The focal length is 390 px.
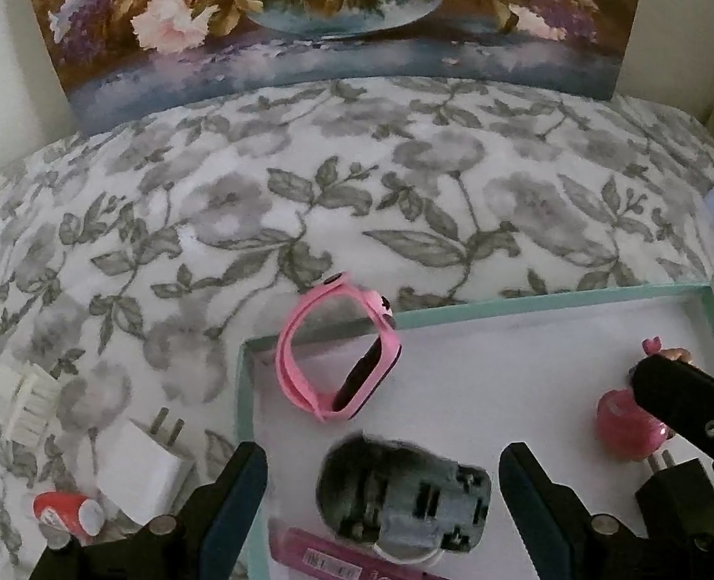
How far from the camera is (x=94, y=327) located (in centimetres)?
21.7

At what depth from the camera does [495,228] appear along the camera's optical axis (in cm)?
23.2

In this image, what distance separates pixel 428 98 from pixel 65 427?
375 millimetres

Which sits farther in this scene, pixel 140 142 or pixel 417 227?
pixel 140 142

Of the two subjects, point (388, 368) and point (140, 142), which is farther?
point (140, 142)

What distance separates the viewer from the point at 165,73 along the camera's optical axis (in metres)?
0.306

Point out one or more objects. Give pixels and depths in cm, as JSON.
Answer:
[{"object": "grey car", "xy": [404, 497], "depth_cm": 11.0}]

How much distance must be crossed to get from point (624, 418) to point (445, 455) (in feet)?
0.294

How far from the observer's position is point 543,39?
11.05 inches

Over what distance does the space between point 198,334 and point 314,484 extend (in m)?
0.107

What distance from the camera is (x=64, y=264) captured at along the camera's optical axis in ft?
0.816

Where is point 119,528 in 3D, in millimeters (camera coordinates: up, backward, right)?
(-126, -155, -137)

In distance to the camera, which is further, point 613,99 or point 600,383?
point 613,99

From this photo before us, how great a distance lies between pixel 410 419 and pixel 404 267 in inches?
3.39

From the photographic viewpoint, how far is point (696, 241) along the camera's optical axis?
0.746ft

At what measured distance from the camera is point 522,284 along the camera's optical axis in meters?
0.212

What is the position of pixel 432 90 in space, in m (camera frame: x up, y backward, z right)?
(0.185, -0.314, 0.065)

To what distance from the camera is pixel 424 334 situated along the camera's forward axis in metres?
0.186
